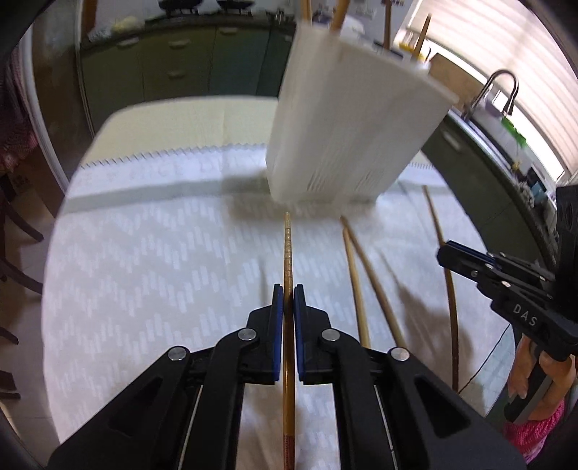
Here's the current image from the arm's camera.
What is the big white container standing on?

The table

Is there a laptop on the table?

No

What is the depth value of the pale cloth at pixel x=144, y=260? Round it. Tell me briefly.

Roughly 15 cm from the viewpoint.

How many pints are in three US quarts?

There are six pints in three US quarts.

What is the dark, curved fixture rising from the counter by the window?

It is a kitchen faucet.

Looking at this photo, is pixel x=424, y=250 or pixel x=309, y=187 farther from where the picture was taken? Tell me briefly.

Pixel x=424, y=250, I'd say.

